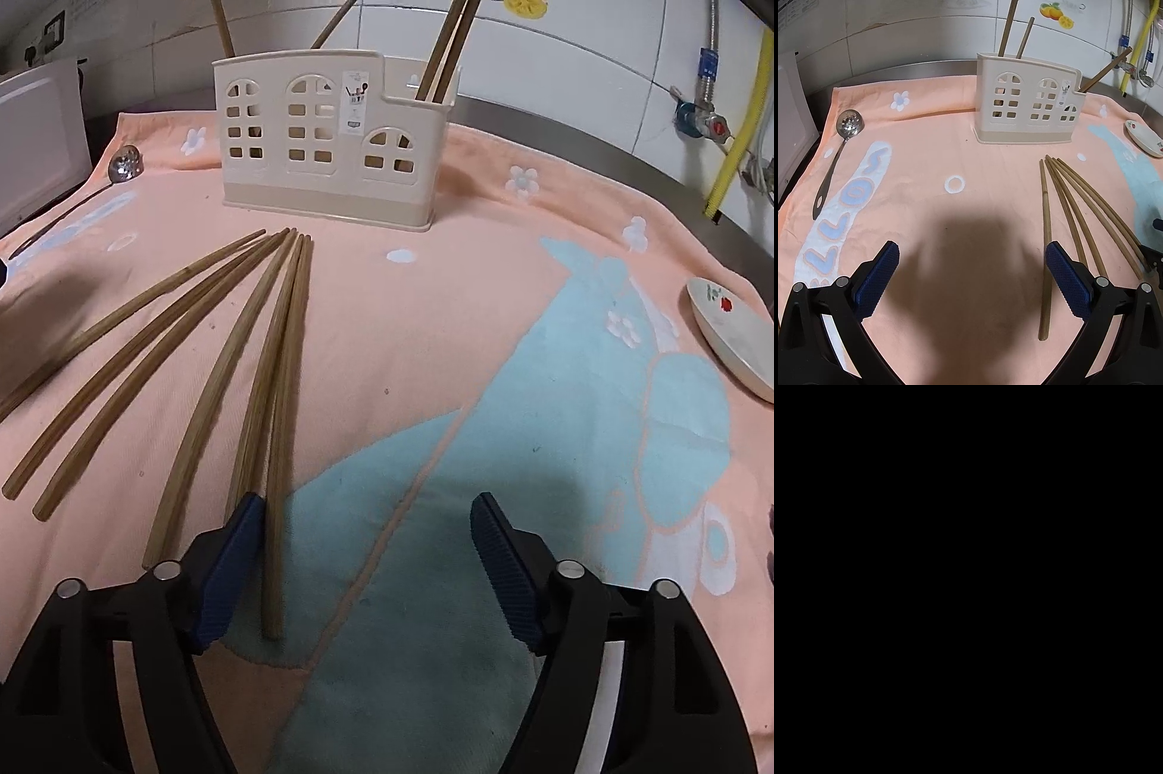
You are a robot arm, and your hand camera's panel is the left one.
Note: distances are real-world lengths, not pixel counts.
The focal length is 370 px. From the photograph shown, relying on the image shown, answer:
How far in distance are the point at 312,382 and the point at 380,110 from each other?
19.9 centimetres

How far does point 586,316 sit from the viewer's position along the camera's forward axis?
23.1 centimetres

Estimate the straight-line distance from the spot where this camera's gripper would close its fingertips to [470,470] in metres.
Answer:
0.042

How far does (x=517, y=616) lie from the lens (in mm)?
71

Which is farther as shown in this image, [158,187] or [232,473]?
[158,187]

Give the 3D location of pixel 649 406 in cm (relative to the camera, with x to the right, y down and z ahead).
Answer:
(15.8, 0.9, 17.9)

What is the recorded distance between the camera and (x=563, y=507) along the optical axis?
0.432 feet

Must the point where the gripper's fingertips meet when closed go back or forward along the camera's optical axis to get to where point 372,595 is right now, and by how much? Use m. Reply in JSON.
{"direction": "back", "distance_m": 0.024}

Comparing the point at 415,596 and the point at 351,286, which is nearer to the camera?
the point at 415,596

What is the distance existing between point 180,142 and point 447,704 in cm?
60.4

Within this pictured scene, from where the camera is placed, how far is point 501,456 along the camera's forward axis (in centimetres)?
14.5

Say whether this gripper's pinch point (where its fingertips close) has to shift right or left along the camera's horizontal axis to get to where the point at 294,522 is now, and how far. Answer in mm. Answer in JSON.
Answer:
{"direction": "left", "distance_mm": 25}

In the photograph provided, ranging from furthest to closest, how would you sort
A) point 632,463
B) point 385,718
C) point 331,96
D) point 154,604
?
point 331,96 > point 632,463 > point 385,718 > point 154,604

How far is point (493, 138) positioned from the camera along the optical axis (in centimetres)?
31.2

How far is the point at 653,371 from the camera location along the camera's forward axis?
0.668 ft

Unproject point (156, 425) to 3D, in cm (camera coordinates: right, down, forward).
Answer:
(-9.7, 1.5, 13.2)

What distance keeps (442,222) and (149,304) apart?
0.239 metres

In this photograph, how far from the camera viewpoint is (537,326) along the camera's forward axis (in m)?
0.210

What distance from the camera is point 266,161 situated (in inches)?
9.72

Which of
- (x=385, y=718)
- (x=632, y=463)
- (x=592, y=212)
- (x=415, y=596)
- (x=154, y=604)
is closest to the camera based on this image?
(x=154, y=604)

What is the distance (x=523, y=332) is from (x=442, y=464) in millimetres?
107

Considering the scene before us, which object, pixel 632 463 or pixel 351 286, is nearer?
pixel 632 463

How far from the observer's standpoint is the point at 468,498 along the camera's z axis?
13.1 centimetres

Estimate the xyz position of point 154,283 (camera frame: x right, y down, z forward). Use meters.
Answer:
(-0.150, -0.070, 0.197)

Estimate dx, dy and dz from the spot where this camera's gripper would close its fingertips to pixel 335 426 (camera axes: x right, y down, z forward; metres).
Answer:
(-0.014, -0.027, 0.018)

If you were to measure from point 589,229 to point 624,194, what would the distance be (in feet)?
0.208

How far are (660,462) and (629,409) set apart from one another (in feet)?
0.118
